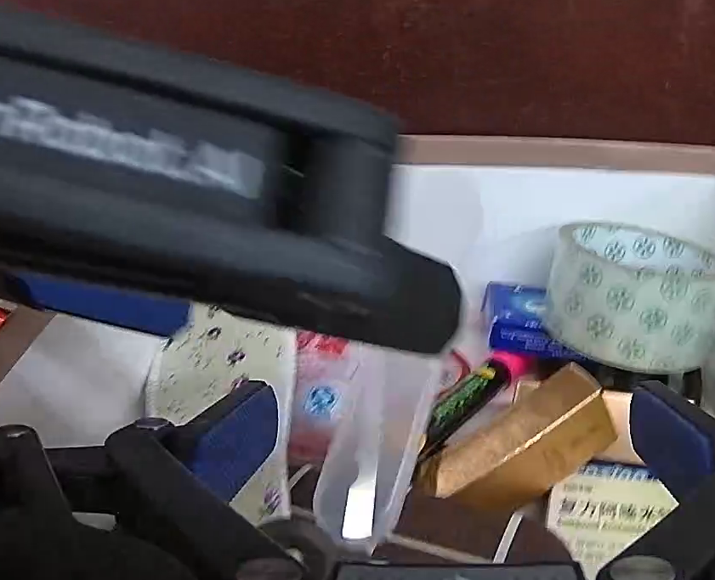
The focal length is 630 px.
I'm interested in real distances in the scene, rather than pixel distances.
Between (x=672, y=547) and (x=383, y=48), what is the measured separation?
30.0cm

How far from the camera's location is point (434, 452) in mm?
246

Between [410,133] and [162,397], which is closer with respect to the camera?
[162,397]

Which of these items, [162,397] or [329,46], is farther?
[329,46]

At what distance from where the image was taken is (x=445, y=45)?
1.016 feet

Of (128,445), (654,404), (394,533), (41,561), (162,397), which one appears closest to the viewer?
(41,561)

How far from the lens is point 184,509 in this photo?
73 millimetres

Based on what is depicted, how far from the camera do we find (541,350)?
0.310m

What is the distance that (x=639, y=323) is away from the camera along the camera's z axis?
0.261m

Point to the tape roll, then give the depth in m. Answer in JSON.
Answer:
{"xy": [640, 295], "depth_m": 0.259}

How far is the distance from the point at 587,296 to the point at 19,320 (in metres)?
0.233

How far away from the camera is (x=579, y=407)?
0.228 metres

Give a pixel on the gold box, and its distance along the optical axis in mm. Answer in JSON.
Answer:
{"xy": [525, 443], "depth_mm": 228}

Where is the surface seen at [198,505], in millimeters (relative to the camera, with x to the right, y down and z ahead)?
(-20, 27, 74)

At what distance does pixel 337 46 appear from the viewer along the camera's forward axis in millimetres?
318

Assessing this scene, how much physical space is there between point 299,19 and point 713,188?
244 millimetres

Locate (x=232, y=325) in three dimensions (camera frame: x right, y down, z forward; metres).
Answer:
(-0.058, 0.017, 0.289)

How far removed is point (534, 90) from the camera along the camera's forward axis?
1.026 ft

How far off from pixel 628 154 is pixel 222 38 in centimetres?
23.0
